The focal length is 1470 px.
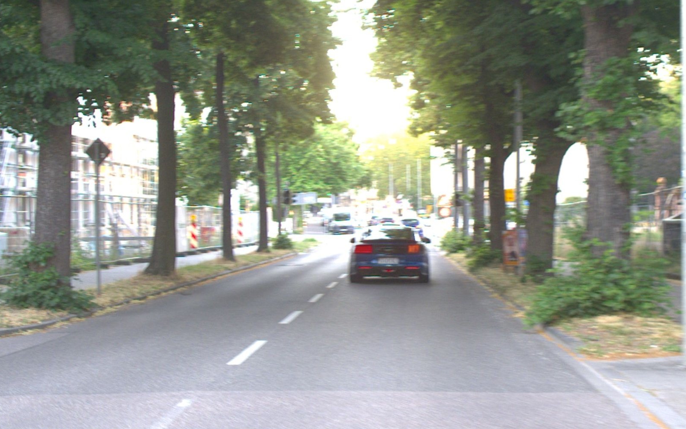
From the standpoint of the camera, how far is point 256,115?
5866cm

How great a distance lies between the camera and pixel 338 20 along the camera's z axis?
4852cm

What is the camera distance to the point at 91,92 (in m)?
24.2

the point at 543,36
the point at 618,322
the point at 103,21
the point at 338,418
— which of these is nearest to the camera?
the point at 338,418

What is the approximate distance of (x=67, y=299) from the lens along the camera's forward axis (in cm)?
2327

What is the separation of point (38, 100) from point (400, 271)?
40.4 ft

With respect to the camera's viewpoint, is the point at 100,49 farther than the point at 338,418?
Yes

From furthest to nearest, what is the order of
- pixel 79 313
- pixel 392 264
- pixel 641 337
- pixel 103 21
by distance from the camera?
pixel 392 264 > pixel 103 21 > pixel 79 313 > pixel 641 337

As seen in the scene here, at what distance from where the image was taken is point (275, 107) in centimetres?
5852

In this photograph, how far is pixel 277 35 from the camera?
37173 mm

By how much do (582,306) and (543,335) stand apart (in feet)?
2.31

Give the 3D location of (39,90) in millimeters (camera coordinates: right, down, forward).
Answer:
(-4739, -1918, 22955)

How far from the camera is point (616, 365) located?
1452cm

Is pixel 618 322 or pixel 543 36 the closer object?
pixel 618 322

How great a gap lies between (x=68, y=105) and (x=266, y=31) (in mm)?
13969

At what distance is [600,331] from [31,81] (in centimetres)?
1037

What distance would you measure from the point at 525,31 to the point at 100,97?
8.92 m

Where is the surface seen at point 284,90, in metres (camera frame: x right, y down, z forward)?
(-2.32, -4.87, 58.00)

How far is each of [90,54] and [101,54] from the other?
0.76 metres

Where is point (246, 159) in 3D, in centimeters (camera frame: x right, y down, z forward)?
(-388, -220, 5937)

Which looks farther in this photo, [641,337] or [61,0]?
[61,0]

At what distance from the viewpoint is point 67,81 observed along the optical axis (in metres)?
22.9

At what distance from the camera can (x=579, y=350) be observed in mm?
15995
